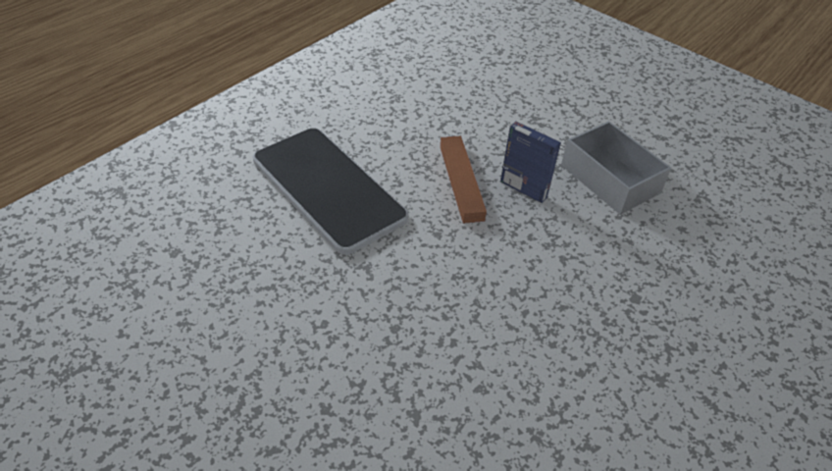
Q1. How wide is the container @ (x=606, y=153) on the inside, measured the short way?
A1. Around 0.049 meters

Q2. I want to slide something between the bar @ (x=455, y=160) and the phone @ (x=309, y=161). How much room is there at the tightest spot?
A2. Around 0.045 meters

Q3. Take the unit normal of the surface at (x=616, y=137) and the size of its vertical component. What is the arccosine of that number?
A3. Around 90 degrees

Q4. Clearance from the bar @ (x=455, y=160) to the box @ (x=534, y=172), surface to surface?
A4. Around 0.025 meters

